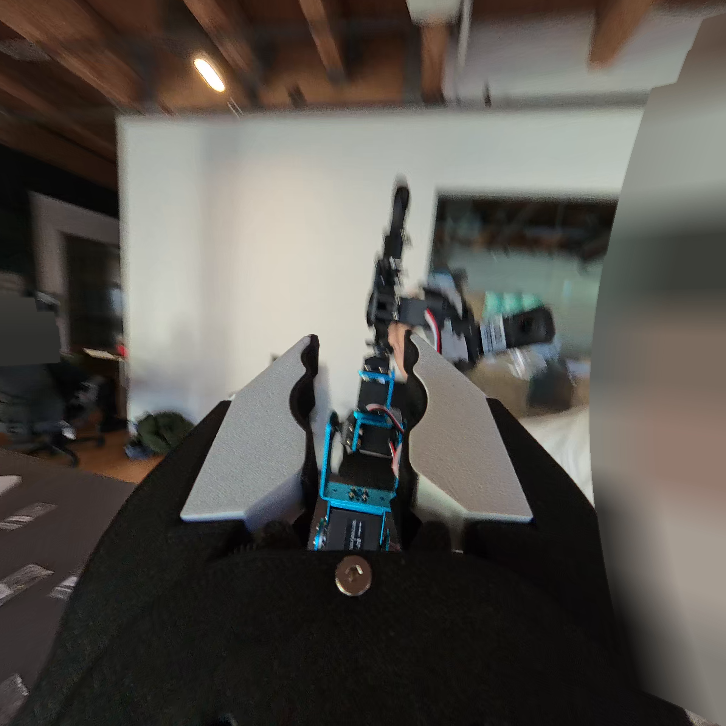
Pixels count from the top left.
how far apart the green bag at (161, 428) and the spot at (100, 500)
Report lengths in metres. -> Around 2.740 m.
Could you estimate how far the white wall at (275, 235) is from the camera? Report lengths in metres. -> 2.544 m or so.
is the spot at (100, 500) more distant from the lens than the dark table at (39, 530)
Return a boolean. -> true
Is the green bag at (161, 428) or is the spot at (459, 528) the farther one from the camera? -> I'd go with the green bag at (161, 428).
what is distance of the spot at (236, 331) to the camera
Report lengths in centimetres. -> Looks like 274.4 cm.
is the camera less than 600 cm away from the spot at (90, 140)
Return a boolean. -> true
